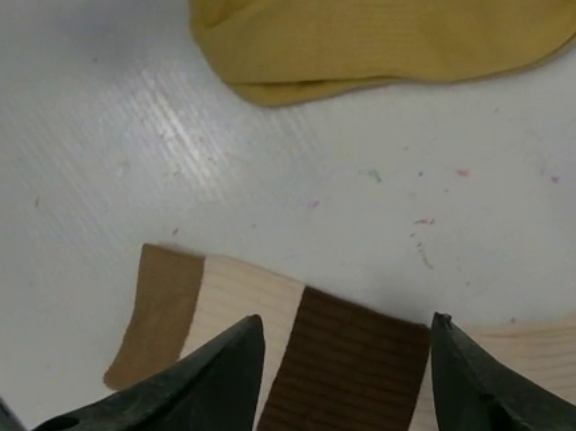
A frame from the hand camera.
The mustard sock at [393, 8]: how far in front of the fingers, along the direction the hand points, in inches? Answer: 5.2 inches
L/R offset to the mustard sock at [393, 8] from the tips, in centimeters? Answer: right by 1.6 centimeters
